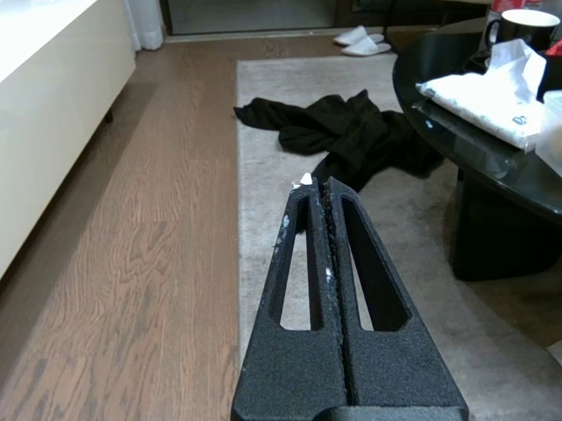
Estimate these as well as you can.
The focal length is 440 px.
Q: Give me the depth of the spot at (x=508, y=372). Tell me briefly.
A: Approximately 0.80 m.
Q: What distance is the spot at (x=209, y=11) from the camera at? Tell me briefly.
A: Depth: 2.72 m.
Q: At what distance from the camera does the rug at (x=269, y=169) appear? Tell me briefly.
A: Roughly 1.34 m from the viewpoint.
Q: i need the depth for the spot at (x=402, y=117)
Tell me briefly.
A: About 1.42 m from the camera.
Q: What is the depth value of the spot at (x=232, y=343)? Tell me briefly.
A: About 0.86 m from the camera.
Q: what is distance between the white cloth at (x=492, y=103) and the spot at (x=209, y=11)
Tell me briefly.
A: About 2.45 m.
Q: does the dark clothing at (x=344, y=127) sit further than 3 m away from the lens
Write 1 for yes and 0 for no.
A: 0
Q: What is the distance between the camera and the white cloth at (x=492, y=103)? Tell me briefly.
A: Somewhere near 0.64 m.
